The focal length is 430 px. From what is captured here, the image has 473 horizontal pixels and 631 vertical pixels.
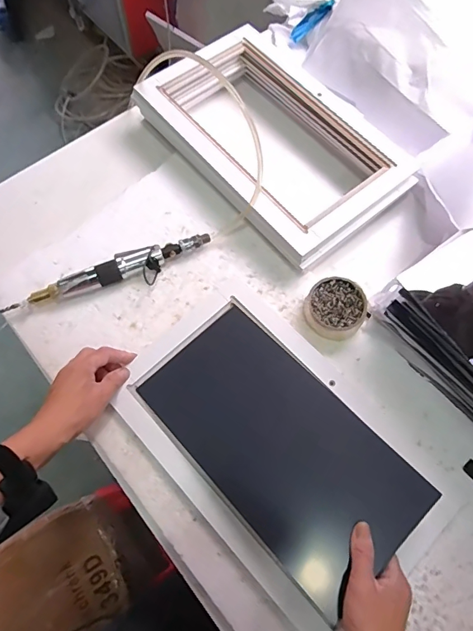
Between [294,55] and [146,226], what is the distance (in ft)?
1.43

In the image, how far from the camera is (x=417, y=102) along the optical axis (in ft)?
2.35

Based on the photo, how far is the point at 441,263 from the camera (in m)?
1.56

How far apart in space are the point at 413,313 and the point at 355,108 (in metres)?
0.39

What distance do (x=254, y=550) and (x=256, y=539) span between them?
12 millimetres

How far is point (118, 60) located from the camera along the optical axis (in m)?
1.82

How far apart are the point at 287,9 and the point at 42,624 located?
49.79 inches

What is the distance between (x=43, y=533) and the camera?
2.635ft

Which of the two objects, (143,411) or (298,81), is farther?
(298,81)

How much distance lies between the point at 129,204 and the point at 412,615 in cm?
69.6

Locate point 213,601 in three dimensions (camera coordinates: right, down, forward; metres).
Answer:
(-0.027, 0.340, 0.509)

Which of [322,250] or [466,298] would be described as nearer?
[322,250]

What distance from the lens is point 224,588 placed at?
0.51 meters

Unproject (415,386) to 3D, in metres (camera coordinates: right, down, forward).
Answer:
(0.252, 0.100, 0.602)

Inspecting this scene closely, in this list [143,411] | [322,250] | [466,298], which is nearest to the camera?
[143,411]

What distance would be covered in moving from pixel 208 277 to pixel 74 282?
197 mm

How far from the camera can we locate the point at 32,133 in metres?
1.81

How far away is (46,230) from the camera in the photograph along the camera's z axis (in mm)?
704

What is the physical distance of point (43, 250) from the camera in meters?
0.68

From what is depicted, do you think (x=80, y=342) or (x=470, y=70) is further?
(x=470, y=70)

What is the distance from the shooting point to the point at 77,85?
1.97m

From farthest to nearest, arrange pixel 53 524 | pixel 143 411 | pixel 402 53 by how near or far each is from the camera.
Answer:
pixel 53 524
pixel 402 53
pixel 143 411

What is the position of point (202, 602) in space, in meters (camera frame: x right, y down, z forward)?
(-0.041, 0.345, 0.514)
